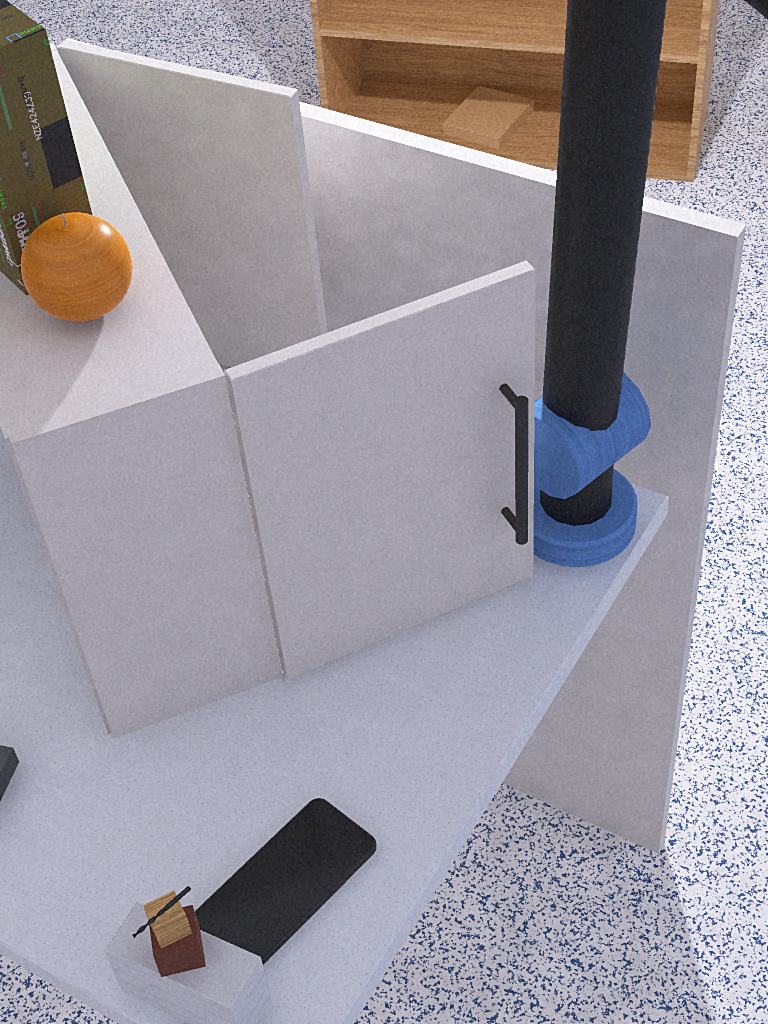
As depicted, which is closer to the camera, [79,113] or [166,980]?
[166,980]

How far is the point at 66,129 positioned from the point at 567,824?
1.354 meters

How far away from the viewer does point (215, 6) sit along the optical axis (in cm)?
378.5

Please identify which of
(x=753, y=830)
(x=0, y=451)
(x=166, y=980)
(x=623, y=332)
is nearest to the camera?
(x=166, y=980)

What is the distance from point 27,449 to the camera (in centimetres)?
107.5

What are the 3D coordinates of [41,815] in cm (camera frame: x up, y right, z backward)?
(-25.6, -28.9, -128.3)

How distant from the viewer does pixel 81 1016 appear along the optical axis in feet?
6.572

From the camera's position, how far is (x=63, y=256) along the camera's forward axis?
1096mm

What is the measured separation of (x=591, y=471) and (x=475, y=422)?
0.146 m

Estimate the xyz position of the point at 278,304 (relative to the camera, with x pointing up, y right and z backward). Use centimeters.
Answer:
(21.1, -10.7, -154.4)

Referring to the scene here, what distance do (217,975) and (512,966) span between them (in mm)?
992

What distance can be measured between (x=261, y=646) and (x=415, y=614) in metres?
0.148

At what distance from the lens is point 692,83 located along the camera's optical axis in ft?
10.832

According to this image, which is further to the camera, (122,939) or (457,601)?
(457,601)

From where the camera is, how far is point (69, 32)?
147.46 inches

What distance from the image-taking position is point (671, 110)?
3315mm

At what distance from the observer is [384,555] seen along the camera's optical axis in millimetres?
1305
